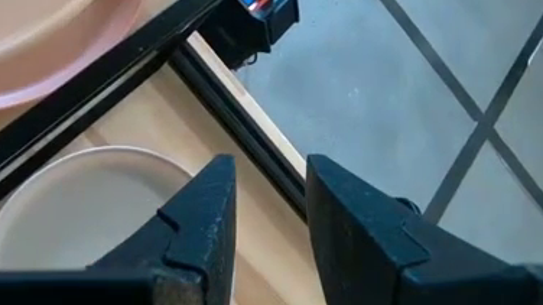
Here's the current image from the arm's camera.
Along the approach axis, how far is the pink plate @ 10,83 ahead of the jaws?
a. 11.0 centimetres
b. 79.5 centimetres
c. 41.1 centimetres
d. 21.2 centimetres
a. 11.0 centimetres
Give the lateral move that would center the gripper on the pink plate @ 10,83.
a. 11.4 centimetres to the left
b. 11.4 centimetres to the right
a. 11.4 centimetres to the left
